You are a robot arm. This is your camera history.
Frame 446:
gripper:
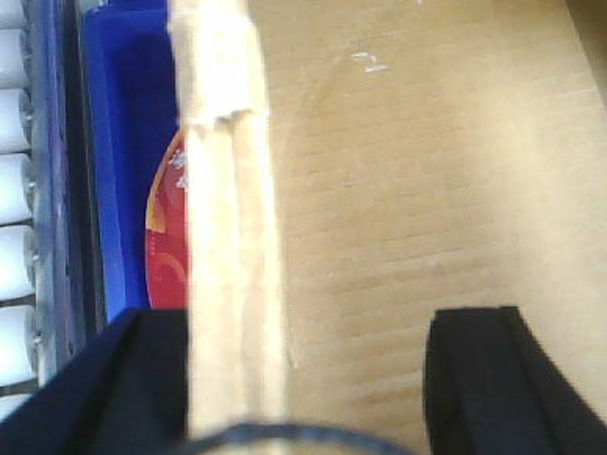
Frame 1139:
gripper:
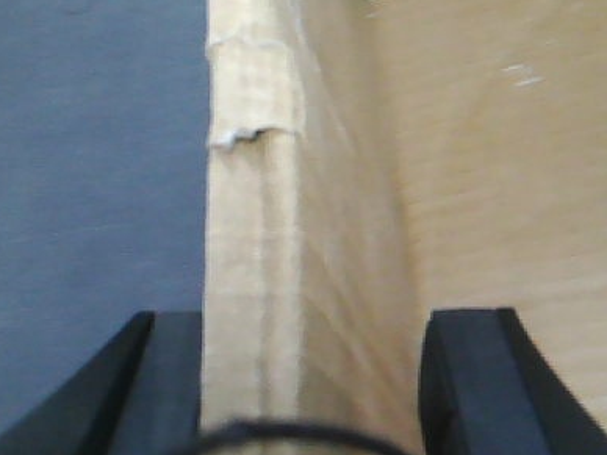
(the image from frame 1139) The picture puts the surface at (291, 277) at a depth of 10.0 centimetres.
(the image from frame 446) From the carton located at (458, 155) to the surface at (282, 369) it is 23.1 centimetres.
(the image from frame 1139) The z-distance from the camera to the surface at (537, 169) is 29.0 centimetres.
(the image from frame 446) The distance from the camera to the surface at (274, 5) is 32.7 centimetres.
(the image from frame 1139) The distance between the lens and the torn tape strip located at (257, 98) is 11.1 centimetres.
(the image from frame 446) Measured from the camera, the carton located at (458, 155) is 31.1 centimetres away.
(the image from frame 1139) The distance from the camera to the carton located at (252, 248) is 10.0 centimetres.
